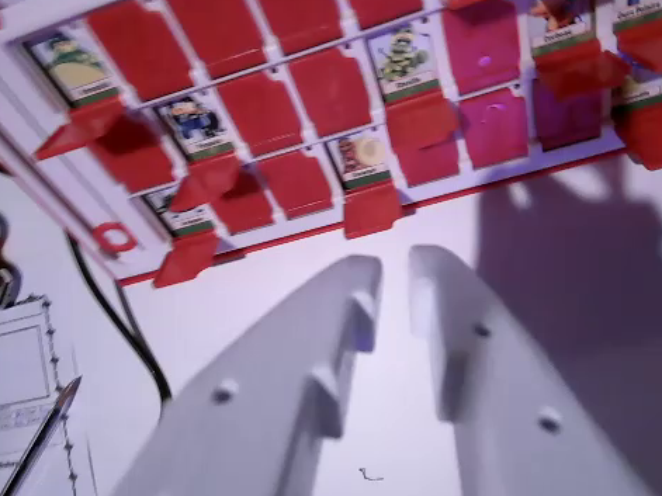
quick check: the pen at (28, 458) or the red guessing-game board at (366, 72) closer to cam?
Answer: the red guessing-game board
